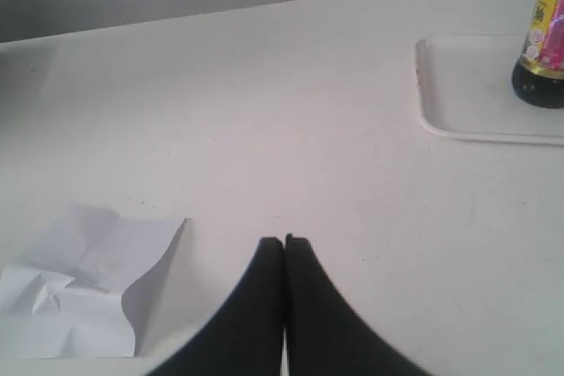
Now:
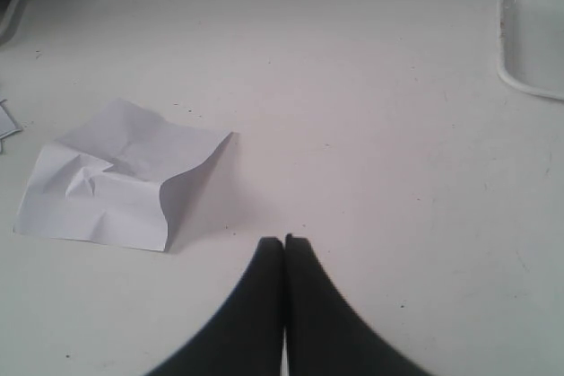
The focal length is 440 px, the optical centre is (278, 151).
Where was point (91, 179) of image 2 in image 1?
[54, 295]
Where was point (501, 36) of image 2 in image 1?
[418, 83]
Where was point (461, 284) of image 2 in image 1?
[406, 338]
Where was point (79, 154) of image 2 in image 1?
[40, 272]
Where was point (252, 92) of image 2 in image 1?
[201, 173]
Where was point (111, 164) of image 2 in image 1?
[72, 278]
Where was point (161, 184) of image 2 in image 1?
[123, 293]
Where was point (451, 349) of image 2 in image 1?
out of view
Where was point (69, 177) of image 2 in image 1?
[33, 296]
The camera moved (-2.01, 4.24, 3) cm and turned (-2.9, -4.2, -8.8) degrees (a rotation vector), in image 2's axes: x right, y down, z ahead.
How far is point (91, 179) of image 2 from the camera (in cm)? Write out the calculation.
Same point in image 1: (54, 295)
Lens distortion: small
Without the rotation = (54, 295) rotated by (2.9, 4.2, 8.8) degrees = (79, 235)
Shift in y = 235 - 179 = 56 px
Pixels from centre = 235 - 151 = 84 px
Depth = (focal length · move down - pixels from centre · move ahead) / shift = (440 · 4.24 - 84 · 3) / 56 = (1865.6 - 252) / 56 = 1613.6 / 56 = 28.8 cm
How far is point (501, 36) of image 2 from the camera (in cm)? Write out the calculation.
Same point in image 1: (418, 83)
Lens distortion: small
Without the rotation = (418, 83) rotated by (2.9, 4.2, 8.8) degrees = (467, 84)
Shift in y = 84 - 36 = 48 px
Pixels from centre = 84 - 151 = -67 px
Depth = (focal length · move down - pixels from centre · move ahead) / shift = (440 · 4.24 - (-67) · 3) / 48 = (1865.6 - (-201)) / 48 = 2066.6 / 48 = 43.1 cm
